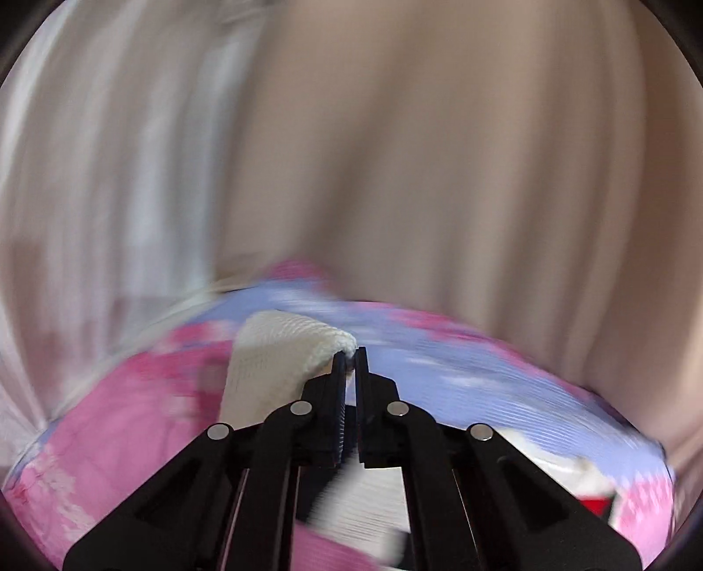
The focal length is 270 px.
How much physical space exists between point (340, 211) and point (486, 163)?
211 millimetres

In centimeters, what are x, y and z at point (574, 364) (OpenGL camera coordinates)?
(44.7, -15.4, -38.5)

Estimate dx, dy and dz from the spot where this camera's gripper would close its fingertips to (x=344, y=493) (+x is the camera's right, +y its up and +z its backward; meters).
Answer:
(-0.005, -0.164, -0.076)

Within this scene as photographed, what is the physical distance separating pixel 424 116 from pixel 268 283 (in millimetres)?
321

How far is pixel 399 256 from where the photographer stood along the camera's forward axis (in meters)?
0.404

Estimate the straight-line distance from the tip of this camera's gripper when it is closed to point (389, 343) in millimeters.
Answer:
275

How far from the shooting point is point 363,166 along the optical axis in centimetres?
32.6

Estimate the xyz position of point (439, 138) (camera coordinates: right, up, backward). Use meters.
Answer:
(0.105, 0.174, -0.273)

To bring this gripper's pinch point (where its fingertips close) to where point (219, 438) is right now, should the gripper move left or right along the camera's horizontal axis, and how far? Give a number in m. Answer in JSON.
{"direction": "left", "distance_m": 0.035}

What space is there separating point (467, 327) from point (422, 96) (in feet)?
1.273

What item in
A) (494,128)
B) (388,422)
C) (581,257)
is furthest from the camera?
(581,257)

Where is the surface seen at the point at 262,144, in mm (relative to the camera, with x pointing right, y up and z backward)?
(-98, 160, -263)

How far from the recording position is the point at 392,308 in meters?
0.478

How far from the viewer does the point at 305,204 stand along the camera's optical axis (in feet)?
1.221

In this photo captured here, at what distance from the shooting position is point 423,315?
47.2cm

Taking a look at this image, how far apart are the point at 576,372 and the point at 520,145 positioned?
467mm

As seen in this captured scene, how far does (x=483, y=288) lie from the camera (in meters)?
0.399

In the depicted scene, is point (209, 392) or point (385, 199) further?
point (385, 199)

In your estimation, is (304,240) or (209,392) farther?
(304,240)

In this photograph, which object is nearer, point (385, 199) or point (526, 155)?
point (526, 155)

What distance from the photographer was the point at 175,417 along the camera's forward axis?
0.727ft

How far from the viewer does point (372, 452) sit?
0.064 m

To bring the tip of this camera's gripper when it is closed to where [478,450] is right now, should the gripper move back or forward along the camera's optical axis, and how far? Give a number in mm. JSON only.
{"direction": "back", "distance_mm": 75}

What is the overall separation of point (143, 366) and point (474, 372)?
474 mm

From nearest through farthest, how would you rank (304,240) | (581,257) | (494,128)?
(494,128) < (581,257) < (304,240)

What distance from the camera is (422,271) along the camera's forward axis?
411 mm

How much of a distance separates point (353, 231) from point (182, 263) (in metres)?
0.251
